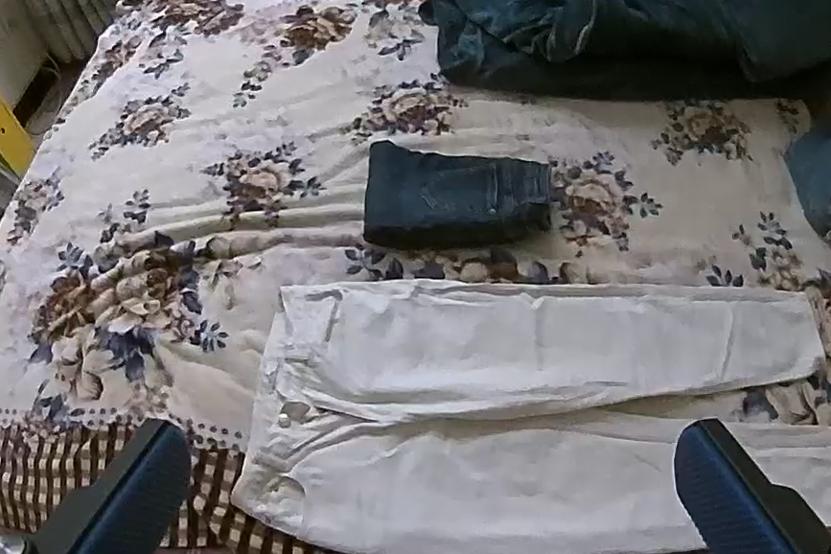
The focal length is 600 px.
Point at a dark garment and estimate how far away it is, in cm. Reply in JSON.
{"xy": [424, 198], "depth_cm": 58.4}
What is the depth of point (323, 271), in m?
0.56
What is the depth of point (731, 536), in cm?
10.2
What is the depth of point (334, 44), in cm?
75.9
